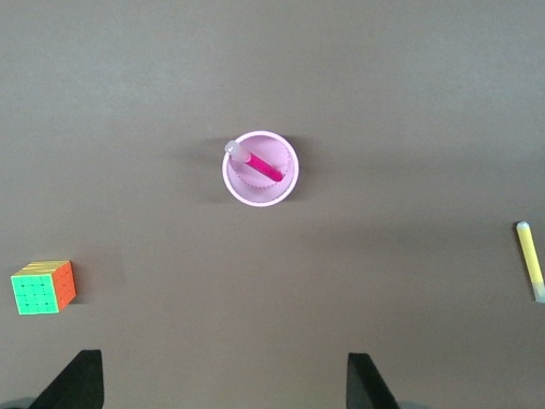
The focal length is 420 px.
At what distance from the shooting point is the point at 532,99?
22.78 inches

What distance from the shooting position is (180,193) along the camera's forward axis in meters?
0.59

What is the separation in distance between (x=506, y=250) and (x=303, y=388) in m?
0.38

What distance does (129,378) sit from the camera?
65.4 centimetres

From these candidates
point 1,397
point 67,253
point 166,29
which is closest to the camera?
point 166,29

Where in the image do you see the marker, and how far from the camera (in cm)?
[263, 166], 53.4 cm

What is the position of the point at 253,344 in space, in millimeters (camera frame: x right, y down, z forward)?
(-30, 220, 645)

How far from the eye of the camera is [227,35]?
0.55 meters

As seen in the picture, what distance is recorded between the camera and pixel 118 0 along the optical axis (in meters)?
0.54

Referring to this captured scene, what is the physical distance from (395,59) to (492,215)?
263mm

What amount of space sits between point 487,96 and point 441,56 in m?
0.08

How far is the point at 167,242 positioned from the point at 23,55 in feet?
1.05

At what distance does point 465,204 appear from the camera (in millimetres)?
608

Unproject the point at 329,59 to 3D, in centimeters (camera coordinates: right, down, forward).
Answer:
(7.5, -19.1, 56.1)

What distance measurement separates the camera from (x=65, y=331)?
2.078 feet

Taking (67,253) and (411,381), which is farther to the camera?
(411,381)

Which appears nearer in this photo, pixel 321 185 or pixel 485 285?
pixel 321 185

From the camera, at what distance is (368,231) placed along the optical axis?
0.61 m
